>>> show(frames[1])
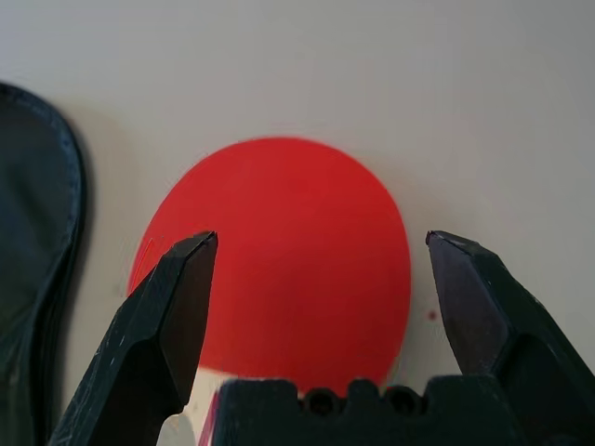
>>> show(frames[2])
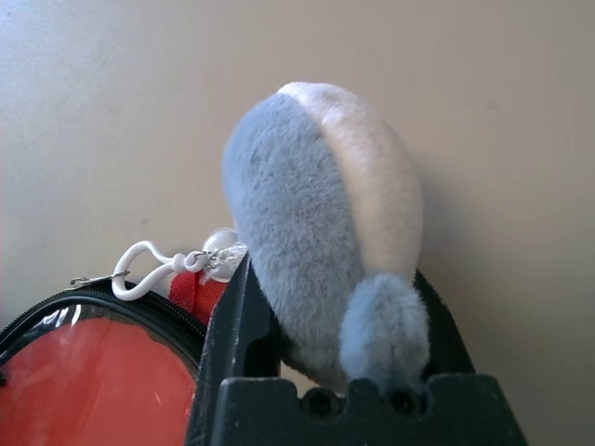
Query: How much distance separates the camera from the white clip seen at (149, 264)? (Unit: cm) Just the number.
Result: 16.8
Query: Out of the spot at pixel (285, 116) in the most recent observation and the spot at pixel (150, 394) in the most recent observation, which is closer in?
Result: spot at pixel (285, 116) in the most recent observation
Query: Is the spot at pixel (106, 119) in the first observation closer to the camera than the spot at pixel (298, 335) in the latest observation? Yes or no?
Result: No
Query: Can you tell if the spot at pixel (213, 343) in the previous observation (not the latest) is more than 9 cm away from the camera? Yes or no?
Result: Yes
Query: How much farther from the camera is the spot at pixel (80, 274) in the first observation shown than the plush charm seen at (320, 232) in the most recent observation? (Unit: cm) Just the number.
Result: 11.7
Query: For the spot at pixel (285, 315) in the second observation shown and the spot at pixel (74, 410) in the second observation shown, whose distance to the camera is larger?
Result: spot at pixel (74, 410) in the second observation shown
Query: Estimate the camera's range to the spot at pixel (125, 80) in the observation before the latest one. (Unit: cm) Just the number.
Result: 27.3
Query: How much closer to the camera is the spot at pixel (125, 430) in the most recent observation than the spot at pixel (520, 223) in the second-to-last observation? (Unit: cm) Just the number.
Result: 8.7
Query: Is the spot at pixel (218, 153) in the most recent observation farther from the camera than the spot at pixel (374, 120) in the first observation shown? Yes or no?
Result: No
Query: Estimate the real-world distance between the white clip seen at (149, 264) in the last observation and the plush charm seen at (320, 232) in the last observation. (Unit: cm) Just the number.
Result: 11.1
